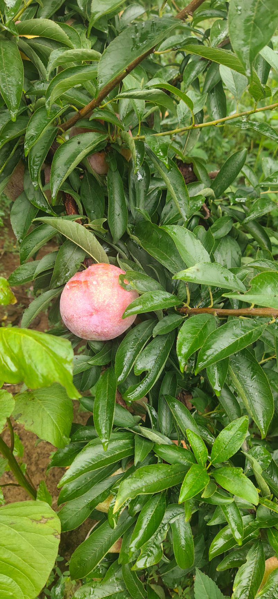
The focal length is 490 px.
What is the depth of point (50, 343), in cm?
26.7
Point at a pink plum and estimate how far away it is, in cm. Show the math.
Position in the image: (96, 303)
Edge pixels: (93, 339), (99, 264)
Apparent size = √((99 − 93)² + (339 − 264)²) = 75 px
True size ≈ 6.0 cm
Distance from the camera = focal length × true size / apparent size = 490 × 6.0 / 75 = 39.2 cm
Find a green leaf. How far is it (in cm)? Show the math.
Position in the image: (253, 388)
Edge pixels: (239, 352), (264, 436)
Apparent size = √((264 − 239)² + (436 − 352)²) = 88 px
True size ≈ 7.0 cm
Distance from the camera = focal length × true size / apparent size = 490 × 7.0 / 88 = 39.0 cm
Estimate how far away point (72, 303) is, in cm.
38.4
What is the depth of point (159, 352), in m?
0.389
